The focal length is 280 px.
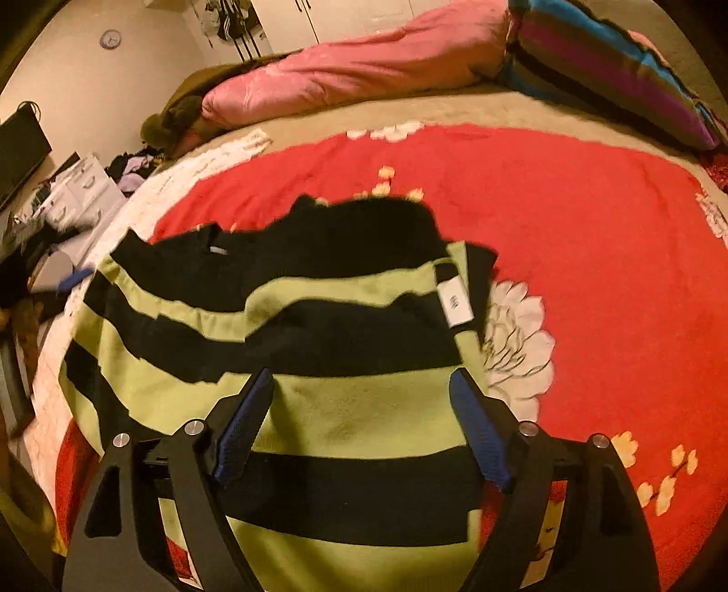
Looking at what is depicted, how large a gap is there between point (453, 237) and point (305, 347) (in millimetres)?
134

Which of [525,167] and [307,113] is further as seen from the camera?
[307,113]

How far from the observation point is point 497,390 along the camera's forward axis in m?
0.131

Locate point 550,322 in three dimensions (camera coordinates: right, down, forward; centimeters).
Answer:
(11.4, 1.4, 14.0)

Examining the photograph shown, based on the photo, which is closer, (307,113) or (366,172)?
(366,172)

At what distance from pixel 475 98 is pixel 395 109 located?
0.169 meters

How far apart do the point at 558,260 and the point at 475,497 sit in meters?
0.161

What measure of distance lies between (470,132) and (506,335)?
258 mm

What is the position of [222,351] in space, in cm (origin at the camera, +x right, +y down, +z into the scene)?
(-8.8, 3.2, 15.8)

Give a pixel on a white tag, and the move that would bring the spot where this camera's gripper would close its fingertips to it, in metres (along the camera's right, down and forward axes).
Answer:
(455,300), offset (0.045, -0.036, 0.004)

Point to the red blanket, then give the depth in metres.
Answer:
[591,283], 0.142 metres

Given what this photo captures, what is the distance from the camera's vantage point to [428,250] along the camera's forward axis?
0.509 ft

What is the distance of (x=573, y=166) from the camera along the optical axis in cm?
20.8

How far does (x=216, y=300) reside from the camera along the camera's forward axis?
192 mm

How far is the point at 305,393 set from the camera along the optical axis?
11.6cm

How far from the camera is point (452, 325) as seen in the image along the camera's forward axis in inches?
4.98

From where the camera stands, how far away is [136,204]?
0.584 meters

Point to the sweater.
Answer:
[291, 345]

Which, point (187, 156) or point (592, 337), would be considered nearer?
point (592, 337)

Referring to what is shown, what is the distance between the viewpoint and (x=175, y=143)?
0.731 meters
